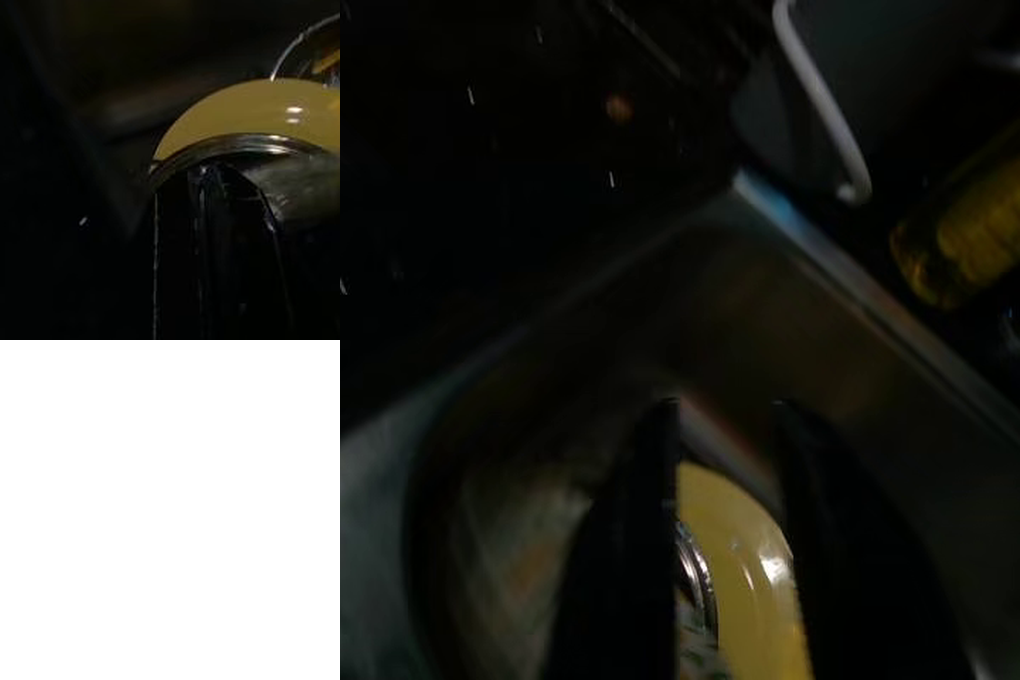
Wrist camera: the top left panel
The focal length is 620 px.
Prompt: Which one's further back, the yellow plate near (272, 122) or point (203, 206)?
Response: The yellow plate near (272, 122) lies farther out.

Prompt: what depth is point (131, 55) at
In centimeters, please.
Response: It's about 53.8 cm away.

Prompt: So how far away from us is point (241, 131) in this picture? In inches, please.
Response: It's about 18.8 in away.

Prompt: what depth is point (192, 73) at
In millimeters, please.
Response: I'd say 574 mm.

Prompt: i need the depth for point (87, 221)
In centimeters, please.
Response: Depth: 20.2 cm.

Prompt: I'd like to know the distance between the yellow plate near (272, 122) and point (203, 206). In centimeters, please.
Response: Best guess: 39.6 cm.

